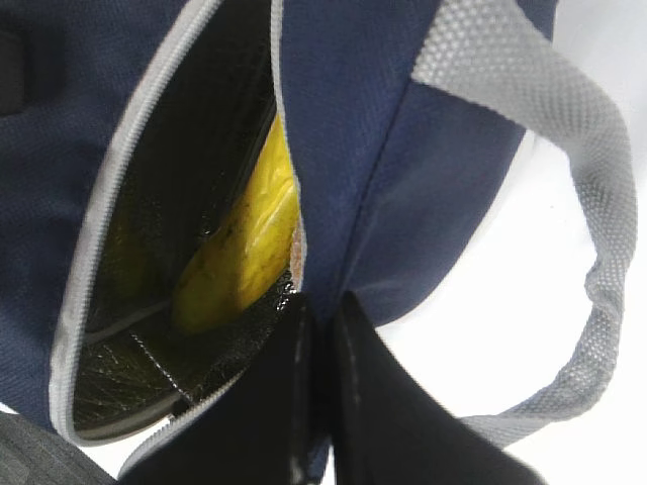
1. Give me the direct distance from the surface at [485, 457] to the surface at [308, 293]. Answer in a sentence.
The straight-line distance between the surface at [485, 457] and the surface at [308, 293] is 0.060 m.
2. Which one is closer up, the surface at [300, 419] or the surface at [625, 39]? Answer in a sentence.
In this photo, of the surface at [300, 419] and the surface at [625, 39], the one closer to the camera is the surface at [300, 419].
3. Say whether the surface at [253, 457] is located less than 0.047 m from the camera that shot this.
no
